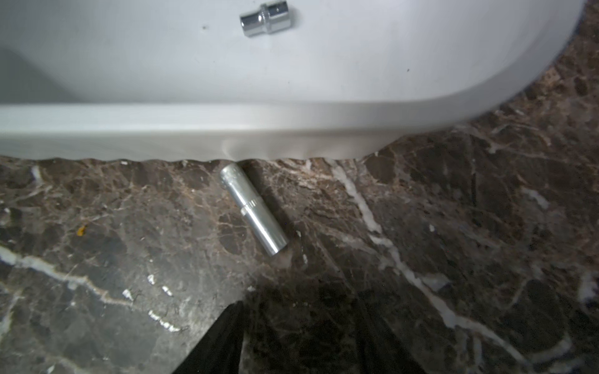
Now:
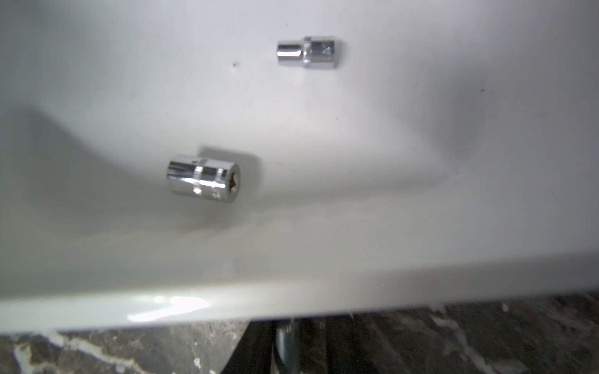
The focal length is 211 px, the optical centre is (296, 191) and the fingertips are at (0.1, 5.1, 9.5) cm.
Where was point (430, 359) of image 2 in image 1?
[367, 273]
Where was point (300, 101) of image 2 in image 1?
[259, 56]
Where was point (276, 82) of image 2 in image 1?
[239, 45]
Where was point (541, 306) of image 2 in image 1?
[460, 227]
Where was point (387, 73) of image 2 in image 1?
[331, 36]
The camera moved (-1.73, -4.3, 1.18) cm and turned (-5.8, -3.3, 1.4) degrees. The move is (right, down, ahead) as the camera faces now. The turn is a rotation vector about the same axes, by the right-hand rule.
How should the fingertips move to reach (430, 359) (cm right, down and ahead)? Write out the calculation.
Same point in image 1: (367, 273)
Lens distortion: small
Corrected for the turn = (367, 273) rotated by (5.8, 3.3, -1.4) degrees = (380, 249)
Shift in y = 249 - 359 = -110 px
Pixels from centre = 249 - 191 = 58 px
Depth = (focal length × move down - pixels from centre × move ahead) / shift = (211 × (-4.3) - 58 × 1.18) / (-110) = (-907.3 - 68.44) / (-110) = -975.74 / (-110) = 8.9 cm
Right of the camera ≈ 5.7 cm
Down from the camera ≈ 6.6 cm
From the fingertips = (right, down, depth) - fingertips = (5.7, 6.6, 8.9) - (0.1, 5.1, 9.5) = (5.6, 1.5, -0.6) cm
Between the fingers? no
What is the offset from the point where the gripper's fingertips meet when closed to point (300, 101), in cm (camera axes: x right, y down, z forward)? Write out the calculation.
Same point in image 1: (259, 56)
Lens distortion: small
Corrected for the turn = (259, 56) rotated by (5.8, 3.3, -1.4) degrees = (265, 26)
Shift in y = 26 - 101 = -75 px
Pixels from centre = 26 - 191 = -165 px
Depth = (focal length × move down - pixels from centre × move ahead) / shift = (211 × (-4.3) - (-165) × 1.18) / (-75) = (-907.3 - (-194.7)) / (-75) = -712.6 / (-75) = 9.5 cm
Right of the camera ≈ 0.2 cm
Down from the camera ≈ -3.8 cm
From the fingertips = (right, down, depth) - fingertips = (0.2, -3.8, 9.5) - (0.1, 5.1, 9.5) = (0.1, -8.9, 0.0) cm
Between the fingers? no
